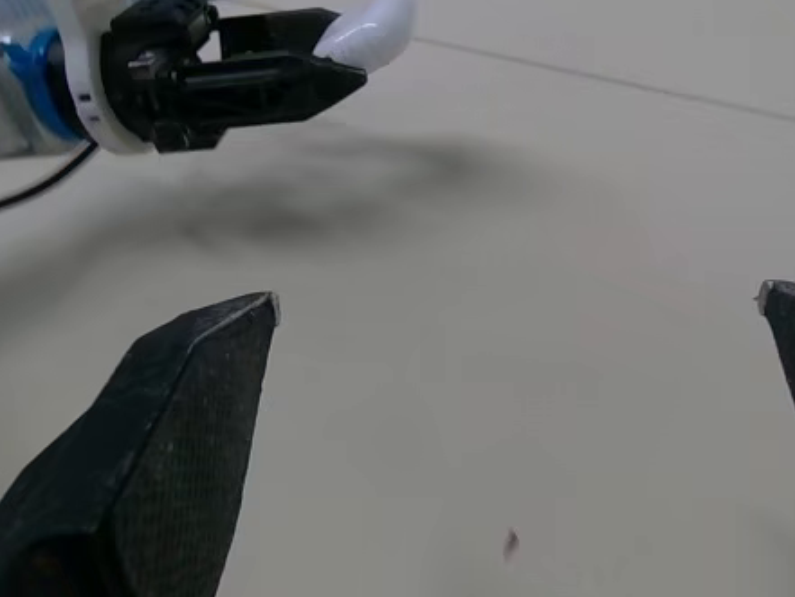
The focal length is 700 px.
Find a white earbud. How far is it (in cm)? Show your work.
Position in the image: (372, 35)
Edge pixels: (330, 59), (415, 10)
Span in pixels = √((415 - 330)² + (59 - 10)²) = 98 px
True span ≈ 4.2 cm
Distance = focal length · true span / span in pixels = 700 · 4.2 / 98 = 30.0 cm
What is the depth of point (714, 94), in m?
0.351
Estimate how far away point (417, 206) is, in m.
0.334
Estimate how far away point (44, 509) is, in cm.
5.7
